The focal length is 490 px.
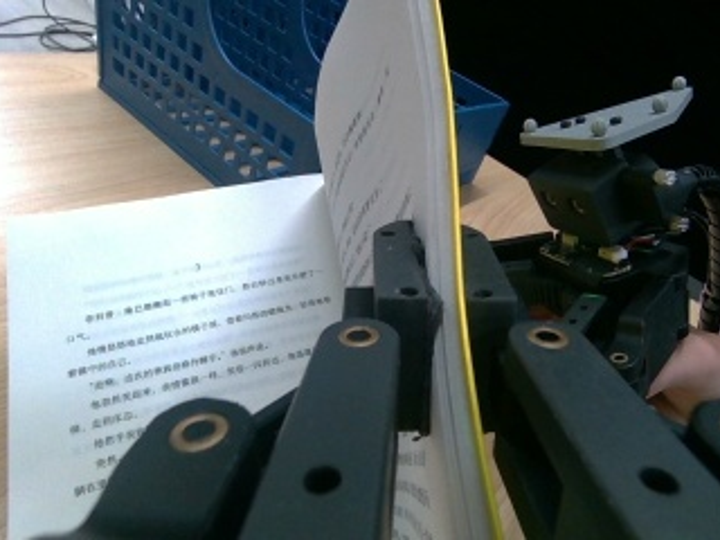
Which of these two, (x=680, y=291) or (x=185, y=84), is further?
(x=185, y=84)

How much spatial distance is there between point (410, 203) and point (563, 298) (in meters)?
0.120

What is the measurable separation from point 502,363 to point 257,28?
46.9 cm

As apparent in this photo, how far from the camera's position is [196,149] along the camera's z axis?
1.198 ft

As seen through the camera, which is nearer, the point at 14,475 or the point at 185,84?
the point at 14,475

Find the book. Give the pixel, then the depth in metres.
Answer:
(253, 253), 0.213 metres

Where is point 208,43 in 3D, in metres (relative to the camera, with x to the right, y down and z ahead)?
(-0.098, -0.147, 0.321)

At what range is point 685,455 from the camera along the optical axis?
0.050 metres

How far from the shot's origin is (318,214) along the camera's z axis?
220mm

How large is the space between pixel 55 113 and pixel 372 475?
0.424m

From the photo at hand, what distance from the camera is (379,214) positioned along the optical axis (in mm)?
144

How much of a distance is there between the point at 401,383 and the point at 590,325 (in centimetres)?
11.3

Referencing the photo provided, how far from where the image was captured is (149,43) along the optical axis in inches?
14.48

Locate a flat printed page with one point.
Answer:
(176, 304)

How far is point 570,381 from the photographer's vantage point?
6.4 centimetres

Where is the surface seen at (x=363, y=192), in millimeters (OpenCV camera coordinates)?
(1, -25, 160)

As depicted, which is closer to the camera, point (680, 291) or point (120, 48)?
point (680, 291)

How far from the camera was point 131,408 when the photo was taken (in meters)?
0.188

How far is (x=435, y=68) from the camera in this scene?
0.298 feet
